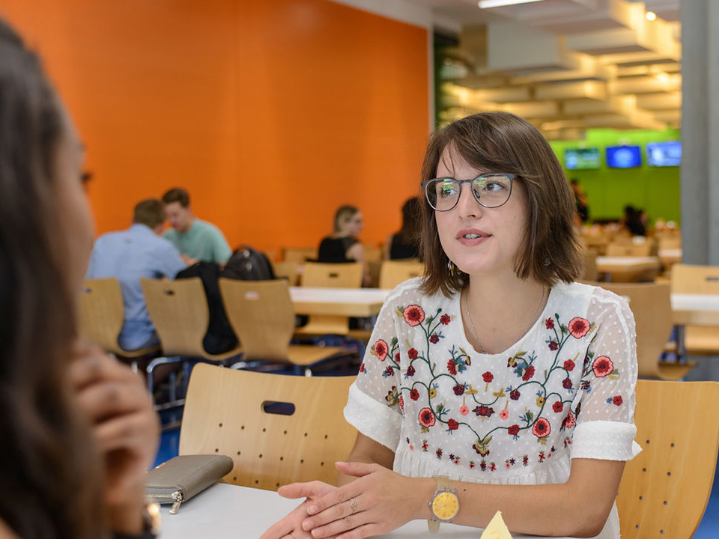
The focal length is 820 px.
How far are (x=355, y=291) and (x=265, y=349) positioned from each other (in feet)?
2.79

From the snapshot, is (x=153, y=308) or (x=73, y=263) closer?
(x=73, y=263)

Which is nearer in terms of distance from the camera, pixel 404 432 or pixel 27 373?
pixel 27 373

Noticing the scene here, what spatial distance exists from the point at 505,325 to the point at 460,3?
10.1 metres

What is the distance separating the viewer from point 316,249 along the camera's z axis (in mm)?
9021

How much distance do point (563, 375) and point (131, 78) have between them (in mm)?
6568

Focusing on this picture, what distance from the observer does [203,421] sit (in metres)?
1.93

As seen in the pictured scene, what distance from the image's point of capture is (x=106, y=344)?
15.3 ft

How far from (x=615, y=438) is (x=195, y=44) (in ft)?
24.0

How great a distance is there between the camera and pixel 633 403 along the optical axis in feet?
4.67

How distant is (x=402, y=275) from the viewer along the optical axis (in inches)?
209

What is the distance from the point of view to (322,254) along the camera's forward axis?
6040 millimetres

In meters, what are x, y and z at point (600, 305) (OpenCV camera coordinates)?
(0.45, 0.07, 1.51)

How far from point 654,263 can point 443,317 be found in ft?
21.1

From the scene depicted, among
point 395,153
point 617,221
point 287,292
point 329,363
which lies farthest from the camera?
point 617,221

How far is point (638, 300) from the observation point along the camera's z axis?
137 inches

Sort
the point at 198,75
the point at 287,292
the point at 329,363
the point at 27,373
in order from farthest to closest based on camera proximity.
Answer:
the point at 198,75 → the point at 329,363 → the point at 287,292 → the point at 27,373

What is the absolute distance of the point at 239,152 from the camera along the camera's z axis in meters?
8.55

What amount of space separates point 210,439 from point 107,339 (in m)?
2.91

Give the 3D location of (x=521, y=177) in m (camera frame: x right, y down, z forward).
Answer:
(0.30, -0.17, 1.53)

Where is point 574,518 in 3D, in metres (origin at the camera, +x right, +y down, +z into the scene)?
(0.35, 0.40, 1.32)

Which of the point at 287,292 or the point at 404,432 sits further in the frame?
the point at 287,292

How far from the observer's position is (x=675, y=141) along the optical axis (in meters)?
21.0
